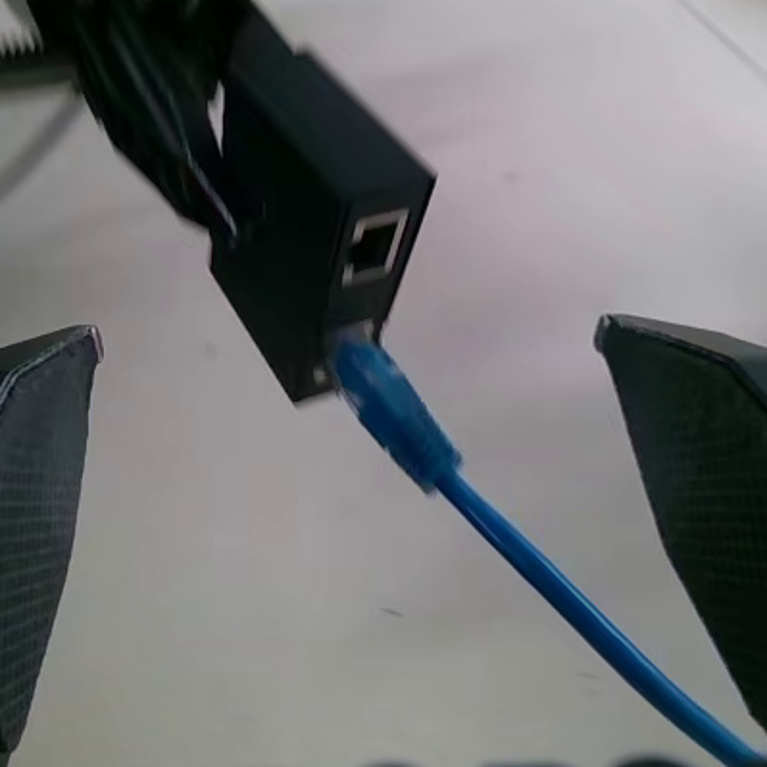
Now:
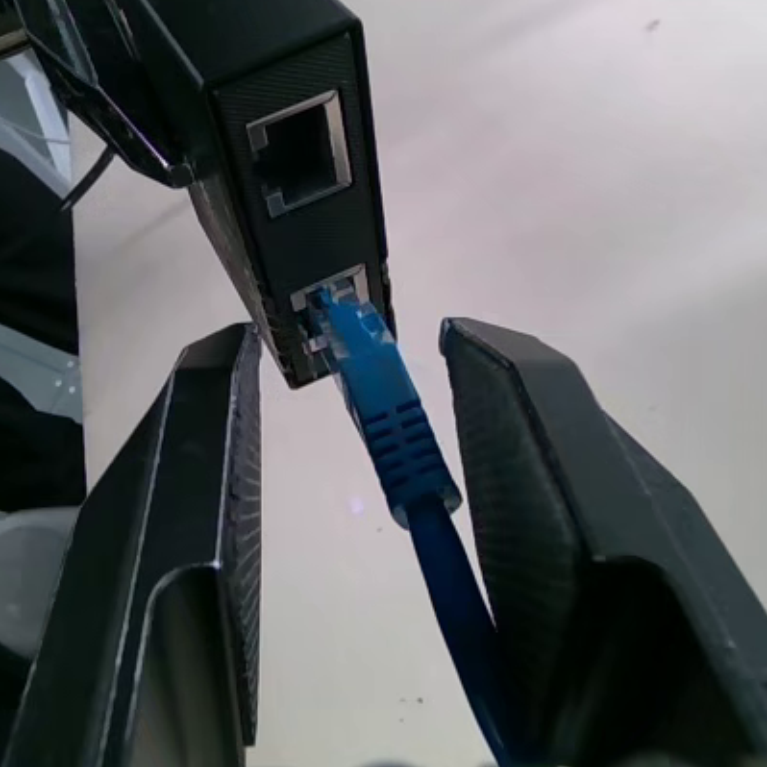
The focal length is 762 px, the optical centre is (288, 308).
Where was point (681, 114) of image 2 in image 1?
[517, 256]
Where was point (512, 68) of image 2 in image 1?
hidden
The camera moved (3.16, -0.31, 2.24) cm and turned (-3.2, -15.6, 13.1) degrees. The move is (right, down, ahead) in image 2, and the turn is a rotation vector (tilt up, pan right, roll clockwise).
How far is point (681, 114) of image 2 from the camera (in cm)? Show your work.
Match in image 1: (517, 256)
Lens distortion: small
Without the rotation = (517, 256) rotated by (3.2, 15.6, -13.1) degrees = (744, 120)
Disparity in x = 744 - 681 = 63 px
Pixels from centre = 744 - 288 = 456 px
Depth = (focal length · move right - pixels from centre · move ahead) / disparity = (762 · 3.16 - 456 · 2.24) / 63 = (2407.92 - 1021.44) / 63 = 1386.48 / 63 = 22.0 cm
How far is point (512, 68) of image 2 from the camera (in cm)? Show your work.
Match in image 1: hidden, so can't triangulate
Estimated depth ≈ 27.1 cm
